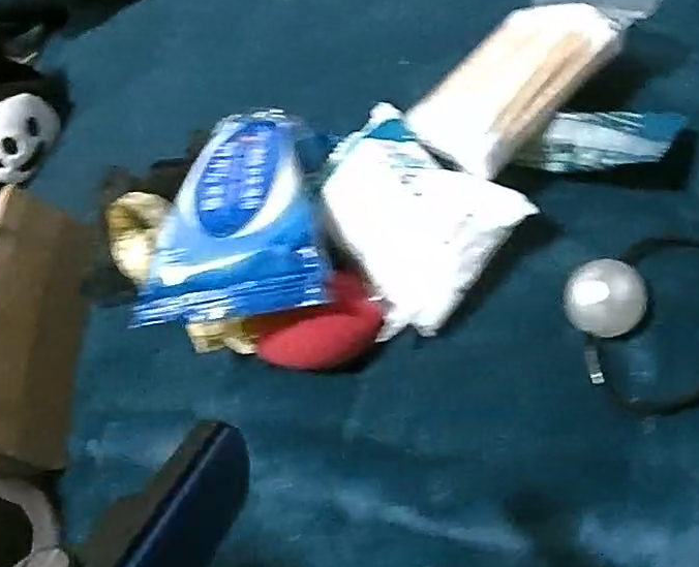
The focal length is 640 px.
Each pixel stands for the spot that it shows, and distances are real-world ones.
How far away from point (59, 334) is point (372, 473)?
10.71 inches

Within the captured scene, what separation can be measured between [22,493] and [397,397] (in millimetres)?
279

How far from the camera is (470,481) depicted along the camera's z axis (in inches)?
7.50

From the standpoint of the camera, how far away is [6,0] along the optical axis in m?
0.658

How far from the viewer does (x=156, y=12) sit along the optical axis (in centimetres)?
58.4

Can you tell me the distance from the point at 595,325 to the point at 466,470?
6.2 centimetres

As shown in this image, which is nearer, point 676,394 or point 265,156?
point 676,394

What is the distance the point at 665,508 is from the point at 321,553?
124 mm

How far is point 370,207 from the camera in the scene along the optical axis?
0.728 ft

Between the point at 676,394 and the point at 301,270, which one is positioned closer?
the point at 676,394

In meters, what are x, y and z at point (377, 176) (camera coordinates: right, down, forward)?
(0.010, -0.038, 0.223)

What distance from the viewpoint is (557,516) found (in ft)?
0.553

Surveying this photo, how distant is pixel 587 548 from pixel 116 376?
0.282 metres

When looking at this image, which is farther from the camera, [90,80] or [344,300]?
[90,80]

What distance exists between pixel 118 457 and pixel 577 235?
264 mm

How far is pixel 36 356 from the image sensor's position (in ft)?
1.237

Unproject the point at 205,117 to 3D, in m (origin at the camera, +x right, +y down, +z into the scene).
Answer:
(-0.100, -0.108, 0.408)

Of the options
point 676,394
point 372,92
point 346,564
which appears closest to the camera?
point 676,394

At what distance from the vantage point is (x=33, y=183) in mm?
613

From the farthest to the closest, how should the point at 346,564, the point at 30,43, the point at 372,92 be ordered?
the point at 30,43
the point at 372,92
the point at 346,564

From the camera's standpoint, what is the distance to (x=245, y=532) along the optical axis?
24.6 cm

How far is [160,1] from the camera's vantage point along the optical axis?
0.597 meters

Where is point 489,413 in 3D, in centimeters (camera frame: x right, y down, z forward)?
(4.4, 4.2, 19.6)
